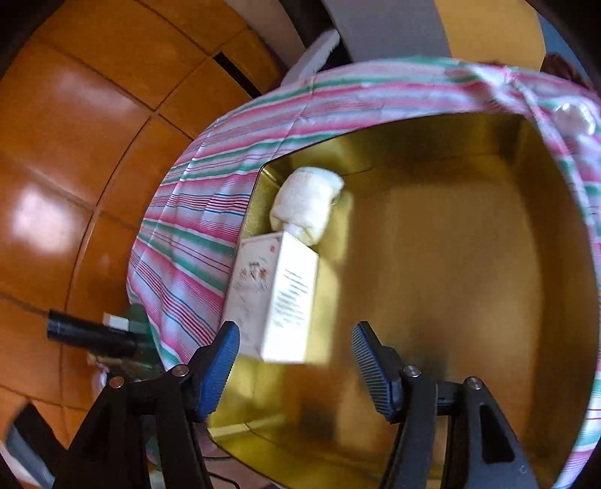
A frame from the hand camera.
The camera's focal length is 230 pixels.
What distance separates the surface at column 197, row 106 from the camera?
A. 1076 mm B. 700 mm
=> B
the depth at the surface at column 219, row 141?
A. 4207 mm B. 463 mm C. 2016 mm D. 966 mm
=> B
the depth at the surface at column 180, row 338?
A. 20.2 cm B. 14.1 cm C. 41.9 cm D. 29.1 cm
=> D
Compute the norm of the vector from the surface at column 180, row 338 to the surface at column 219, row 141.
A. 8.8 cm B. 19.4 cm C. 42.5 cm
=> C
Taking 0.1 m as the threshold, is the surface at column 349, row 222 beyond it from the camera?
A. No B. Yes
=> B
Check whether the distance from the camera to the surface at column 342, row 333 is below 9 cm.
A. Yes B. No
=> B
